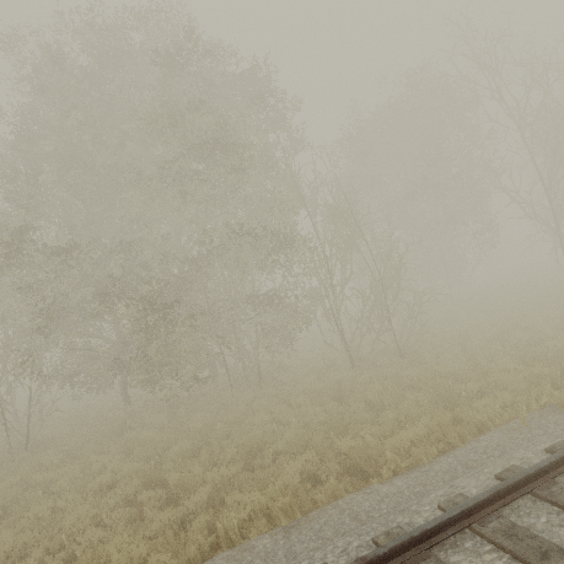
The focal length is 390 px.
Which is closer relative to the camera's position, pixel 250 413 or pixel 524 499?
pixel 524 499

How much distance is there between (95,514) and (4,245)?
9.06 m

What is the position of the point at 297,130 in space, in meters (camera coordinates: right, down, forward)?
(0.76, -7.02, 18.14)

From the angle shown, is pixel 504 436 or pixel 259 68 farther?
pixel 259 68

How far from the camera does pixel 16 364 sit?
14500 millimetres

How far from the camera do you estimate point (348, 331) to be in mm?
25843

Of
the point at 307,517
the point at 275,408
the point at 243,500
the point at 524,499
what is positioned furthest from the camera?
the point at 275,408

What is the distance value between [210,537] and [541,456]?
516 centimetres

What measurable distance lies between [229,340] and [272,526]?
29.5 ft

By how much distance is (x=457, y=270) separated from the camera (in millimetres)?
30720

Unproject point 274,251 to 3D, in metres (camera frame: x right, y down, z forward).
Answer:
(-0.26, -1.15, 14.61)

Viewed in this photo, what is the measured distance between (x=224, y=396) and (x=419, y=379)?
6.95 m

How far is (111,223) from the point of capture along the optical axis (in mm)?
19399

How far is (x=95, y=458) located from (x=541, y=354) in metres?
12.7

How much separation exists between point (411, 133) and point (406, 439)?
25.1 meters

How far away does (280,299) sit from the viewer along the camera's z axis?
16.4 metres

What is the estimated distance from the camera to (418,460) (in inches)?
270

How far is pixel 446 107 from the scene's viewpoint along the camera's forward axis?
89.4 feet

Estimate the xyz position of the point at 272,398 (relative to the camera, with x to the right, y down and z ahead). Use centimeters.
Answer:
(-33, 404, 1369)

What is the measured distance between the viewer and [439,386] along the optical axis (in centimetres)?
982

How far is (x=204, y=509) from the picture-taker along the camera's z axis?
7.35 m

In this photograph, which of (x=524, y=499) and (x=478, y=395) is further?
(x=478, y=395)

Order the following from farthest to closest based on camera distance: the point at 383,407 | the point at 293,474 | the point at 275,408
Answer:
the point at 275,408 > the point at 383,407 > the point at 293,474
